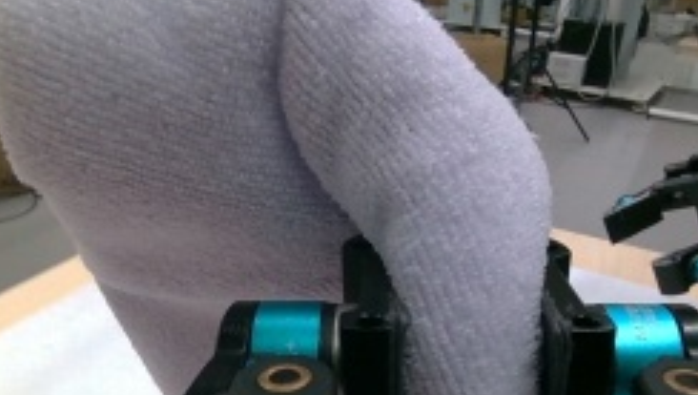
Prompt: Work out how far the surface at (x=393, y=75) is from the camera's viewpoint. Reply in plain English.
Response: The camera is separated from the surface at (x=393, y=75) by 84 mm.

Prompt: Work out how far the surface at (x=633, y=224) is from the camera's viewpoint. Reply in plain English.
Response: The camera is separated from the surface at (x=633, y=224) by 415 mm.

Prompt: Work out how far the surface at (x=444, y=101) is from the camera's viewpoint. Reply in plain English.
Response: The camera is separated from the surface at (x=444, y=101) by 85 mm.

